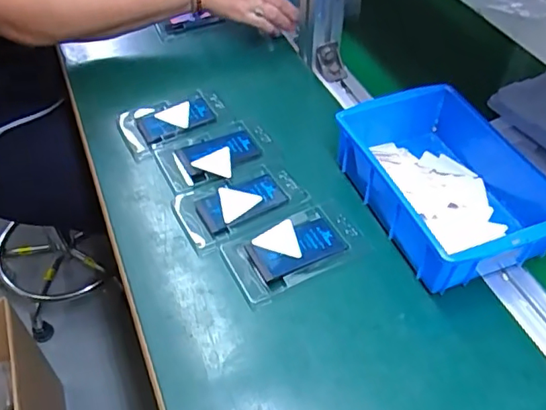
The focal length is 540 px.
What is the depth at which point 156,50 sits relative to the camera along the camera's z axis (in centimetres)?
74.5

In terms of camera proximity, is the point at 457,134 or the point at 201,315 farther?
the point at 457,134

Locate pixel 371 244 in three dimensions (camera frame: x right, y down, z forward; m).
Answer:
(0.091, 0.037, 0.507)

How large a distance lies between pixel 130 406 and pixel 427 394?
0.986 metres

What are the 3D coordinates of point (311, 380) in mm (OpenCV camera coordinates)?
(31, 140, 430)

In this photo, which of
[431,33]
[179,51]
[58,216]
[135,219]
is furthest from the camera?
[431,33]

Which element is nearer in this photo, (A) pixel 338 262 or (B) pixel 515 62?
(A) pixel 338 262

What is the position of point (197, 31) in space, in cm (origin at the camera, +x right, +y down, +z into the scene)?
(-10.5, -24.2, 74.6)

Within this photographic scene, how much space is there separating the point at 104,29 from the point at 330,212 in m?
0.386

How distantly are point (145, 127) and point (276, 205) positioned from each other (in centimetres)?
19.2

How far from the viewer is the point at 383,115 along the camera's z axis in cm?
55.6

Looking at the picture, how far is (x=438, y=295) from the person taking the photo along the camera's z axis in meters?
0.473

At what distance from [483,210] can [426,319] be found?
0.130 metres

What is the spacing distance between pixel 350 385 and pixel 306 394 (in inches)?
1.41

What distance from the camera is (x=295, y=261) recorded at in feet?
1.612

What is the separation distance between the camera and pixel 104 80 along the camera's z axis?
75.2 centimetres

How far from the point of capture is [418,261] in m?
0.465

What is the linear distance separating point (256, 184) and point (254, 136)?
70 mm

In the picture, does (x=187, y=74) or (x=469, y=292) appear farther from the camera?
(x=187, y=74)

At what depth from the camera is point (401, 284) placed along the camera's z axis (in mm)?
478

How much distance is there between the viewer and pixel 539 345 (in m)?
0.458

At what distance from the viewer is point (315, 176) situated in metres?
0.568

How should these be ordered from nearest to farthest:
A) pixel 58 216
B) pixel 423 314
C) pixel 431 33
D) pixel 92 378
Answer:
pixel 423 314 → pixel 58 216 → pixel 431 33 → pixel 92 378
